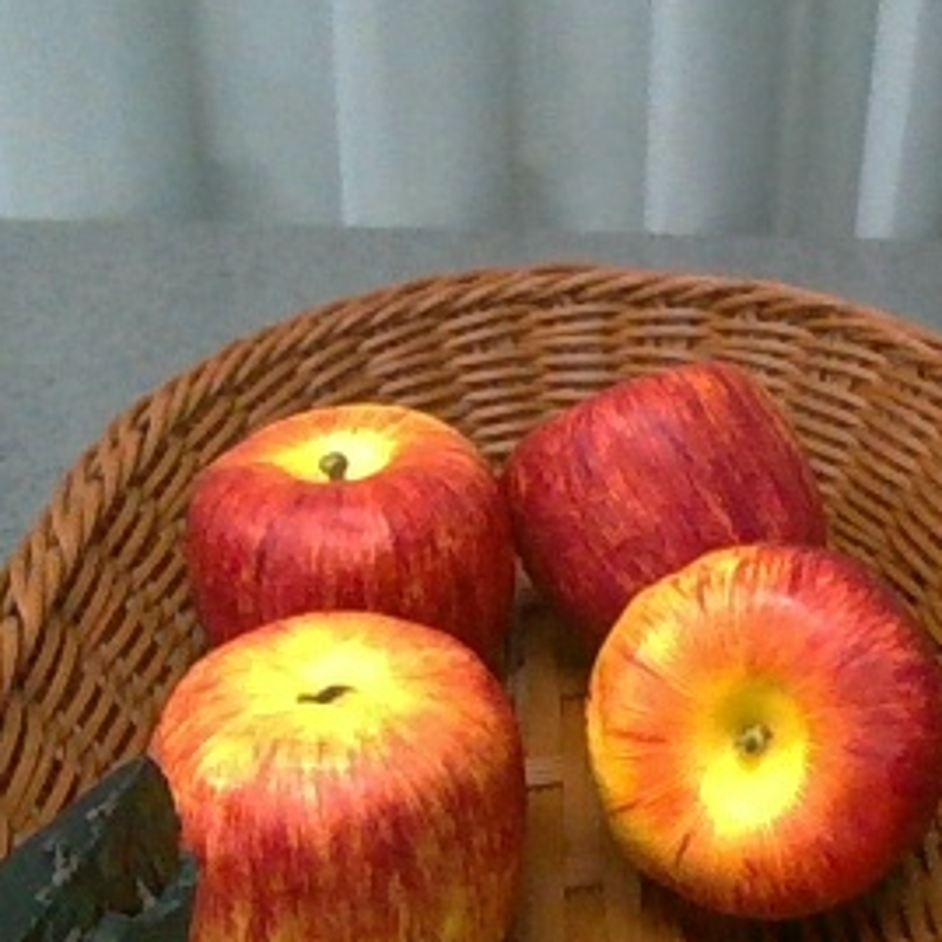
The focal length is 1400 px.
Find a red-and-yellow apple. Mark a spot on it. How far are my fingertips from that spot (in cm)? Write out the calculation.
Where the fingertips would meet: at (734, 781), depth: about 10.2 cm
Red-and-yellow apple: at (677, 463), depth: about 29.5 cm
Forward = object depth - fingertip depth = 29.5 - 10.2 = 19.3 cm
Right of the fingertips: about 0.5 cm
Down from the fingertips: about -2.6 cm
Distance = sqrt(forward^2 + right^2 + down^2) = sqrt(19.3^2 + 0.5^2 + (-2.6)^2) = 19.5 cm
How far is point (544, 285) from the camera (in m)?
0.414
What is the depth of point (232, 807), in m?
0.220
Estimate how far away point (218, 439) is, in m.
0.354
